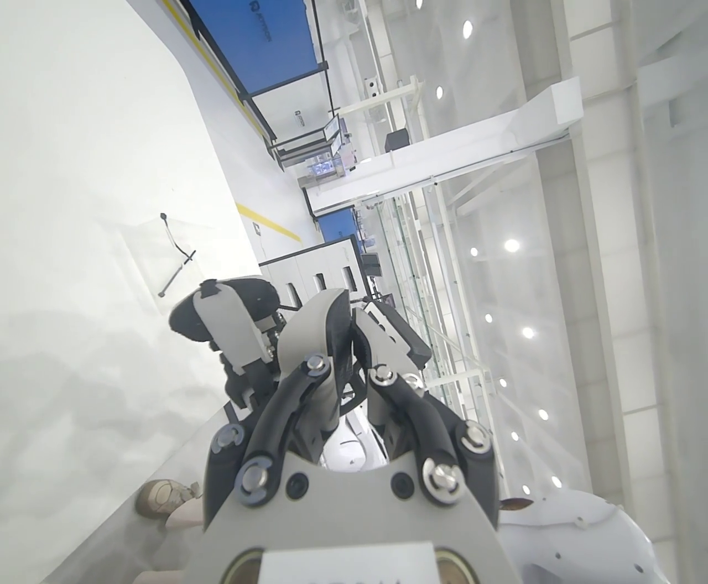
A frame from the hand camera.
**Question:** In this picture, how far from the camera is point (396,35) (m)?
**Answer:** The depth is 4.033 meters.

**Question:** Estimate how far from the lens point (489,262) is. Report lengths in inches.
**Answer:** Roughly 158.5 inches.

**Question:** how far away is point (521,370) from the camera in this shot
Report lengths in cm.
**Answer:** It's 397.9 centimeters away.

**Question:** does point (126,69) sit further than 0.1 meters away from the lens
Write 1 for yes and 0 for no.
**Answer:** 1

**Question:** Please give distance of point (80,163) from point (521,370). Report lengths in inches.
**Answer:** Somewhere around 193.5 inches.

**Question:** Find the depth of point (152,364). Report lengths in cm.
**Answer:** It's roughly 23.2 centimeters from the lens.

